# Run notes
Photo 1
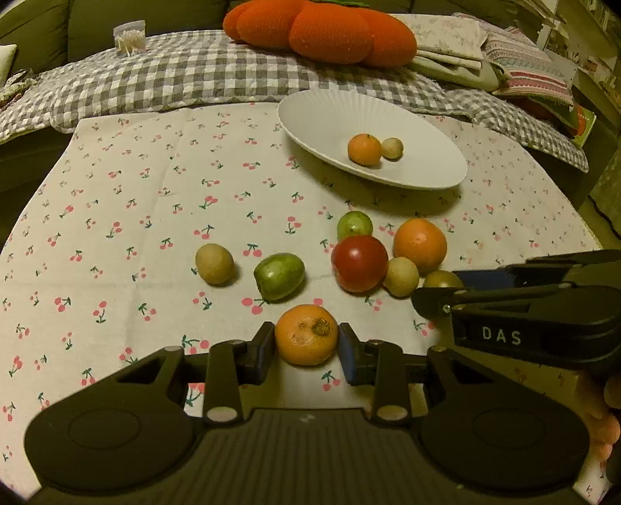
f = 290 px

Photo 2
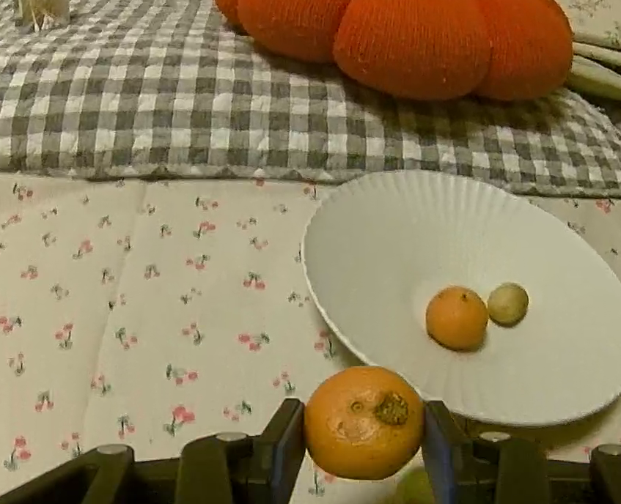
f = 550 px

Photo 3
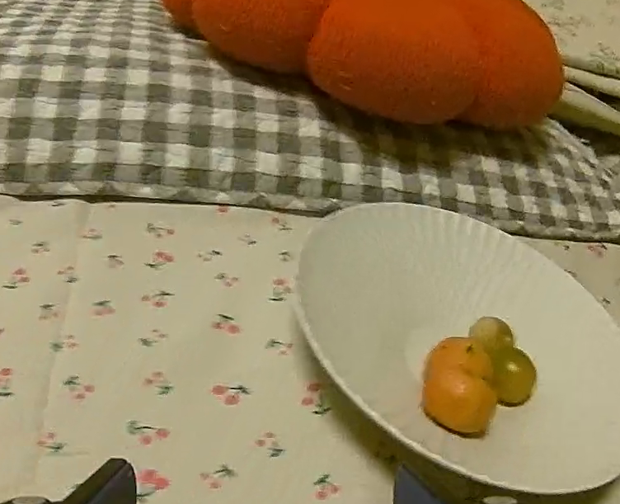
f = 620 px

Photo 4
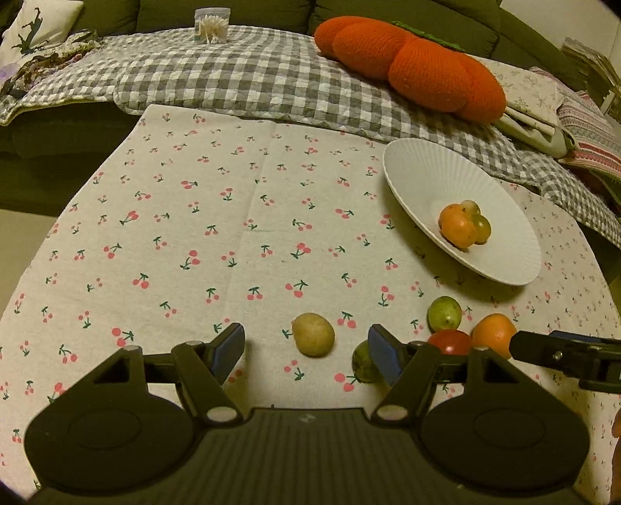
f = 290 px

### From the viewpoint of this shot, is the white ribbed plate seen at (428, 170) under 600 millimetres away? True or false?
True.

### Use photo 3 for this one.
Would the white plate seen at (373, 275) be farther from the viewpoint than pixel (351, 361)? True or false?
True.

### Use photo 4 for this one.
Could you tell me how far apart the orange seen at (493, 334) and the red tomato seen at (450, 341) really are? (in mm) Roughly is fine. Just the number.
50

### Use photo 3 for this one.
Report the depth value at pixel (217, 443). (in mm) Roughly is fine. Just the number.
264

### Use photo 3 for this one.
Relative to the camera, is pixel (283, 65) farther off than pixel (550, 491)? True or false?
True.

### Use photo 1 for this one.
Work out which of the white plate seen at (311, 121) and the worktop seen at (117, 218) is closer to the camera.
worktop

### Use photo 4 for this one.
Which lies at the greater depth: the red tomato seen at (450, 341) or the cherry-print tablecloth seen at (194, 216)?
cherry-print tablecloth

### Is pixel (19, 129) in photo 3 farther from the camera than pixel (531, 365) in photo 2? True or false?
True.

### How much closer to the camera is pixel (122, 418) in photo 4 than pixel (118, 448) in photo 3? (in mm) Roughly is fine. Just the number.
198

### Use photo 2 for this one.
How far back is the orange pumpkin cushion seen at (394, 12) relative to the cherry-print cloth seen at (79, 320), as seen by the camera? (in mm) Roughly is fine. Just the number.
95

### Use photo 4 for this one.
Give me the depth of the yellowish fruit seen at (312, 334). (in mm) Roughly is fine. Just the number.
168

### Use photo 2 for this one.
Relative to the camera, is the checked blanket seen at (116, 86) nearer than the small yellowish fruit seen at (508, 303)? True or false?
False.

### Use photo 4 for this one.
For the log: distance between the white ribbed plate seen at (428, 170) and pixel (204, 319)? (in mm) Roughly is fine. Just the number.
287

